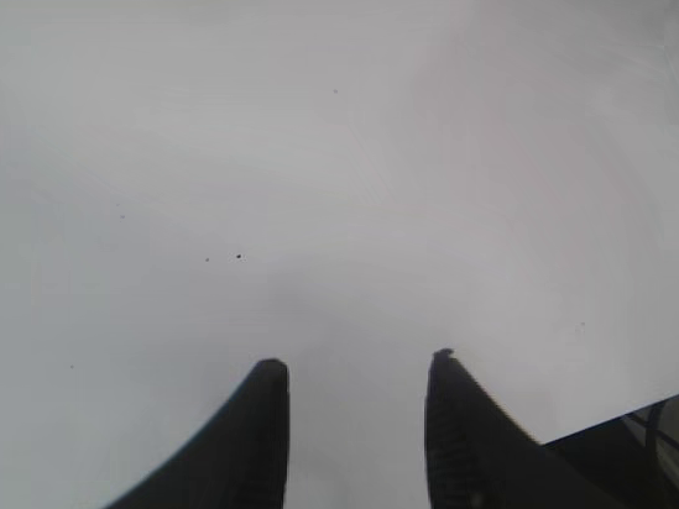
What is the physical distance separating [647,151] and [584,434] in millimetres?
141

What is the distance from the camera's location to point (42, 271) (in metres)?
0.242

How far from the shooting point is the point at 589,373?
29.5 cm

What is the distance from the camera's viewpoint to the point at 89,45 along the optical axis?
0.233m

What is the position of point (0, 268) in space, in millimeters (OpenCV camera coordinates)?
(-131, 5, 239)

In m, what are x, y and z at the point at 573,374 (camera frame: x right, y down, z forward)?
(0.112, 0.058, 0.294)

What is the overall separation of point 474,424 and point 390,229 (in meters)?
0.178

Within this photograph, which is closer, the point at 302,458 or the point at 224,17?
the point at 224,17

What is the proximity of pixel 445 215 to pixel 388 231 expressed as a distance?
1.06 inches

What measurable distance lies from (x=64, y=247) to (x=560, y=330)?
221mm

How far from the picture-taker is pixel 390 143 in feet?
0.854

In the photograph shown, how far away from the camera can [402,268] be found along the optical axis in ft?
0.885

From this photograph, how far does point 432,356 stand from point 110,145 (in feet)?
0.538

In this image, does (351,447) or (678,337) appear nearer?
(351,447)

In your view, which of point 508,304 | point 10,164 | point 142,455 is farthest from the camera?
point 508,304

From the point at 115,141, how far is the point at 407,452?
0.186 meters

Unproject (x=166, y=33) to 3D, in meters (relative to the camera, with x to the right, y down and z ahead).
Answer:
(-0.067, -0.086, 0.238)

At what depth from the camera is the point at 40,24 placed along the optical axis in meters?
0.229

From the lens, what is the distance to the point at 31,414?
0.818 feet

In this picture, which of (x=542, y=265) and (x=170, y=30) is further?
(x=542, y=265)

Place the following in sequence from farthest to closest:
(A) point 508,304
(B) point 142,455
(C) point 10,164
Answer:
(A) point 508,304 → (B) point 142,455 → (C) point 10,164

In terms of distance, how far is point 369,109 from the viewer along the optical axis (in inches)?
10.11

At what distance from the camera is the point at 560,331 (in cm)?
28.9
